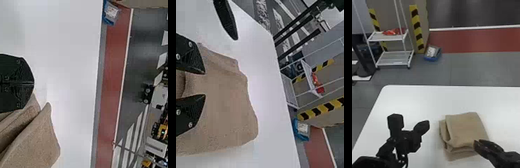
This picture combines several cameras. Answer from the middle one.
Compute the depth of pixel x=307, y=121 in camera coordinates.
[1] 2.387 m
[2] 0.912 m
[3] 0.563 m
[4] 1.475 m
1

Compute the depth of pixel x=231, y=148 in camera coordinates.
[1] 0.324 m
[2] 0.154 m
1

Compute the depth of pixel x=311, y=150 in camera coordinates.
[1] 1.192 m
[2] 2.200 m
2

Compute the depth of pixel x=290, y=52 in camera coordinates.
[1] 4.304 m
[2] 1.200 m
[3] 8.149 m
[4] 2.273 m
4

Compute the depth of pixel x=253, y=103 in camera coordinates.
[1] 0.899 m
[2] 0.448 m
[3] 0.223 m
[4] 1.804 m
2

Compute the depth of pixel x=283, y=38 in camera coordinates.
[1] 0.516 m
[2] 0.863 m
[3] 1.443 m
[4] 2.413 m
4

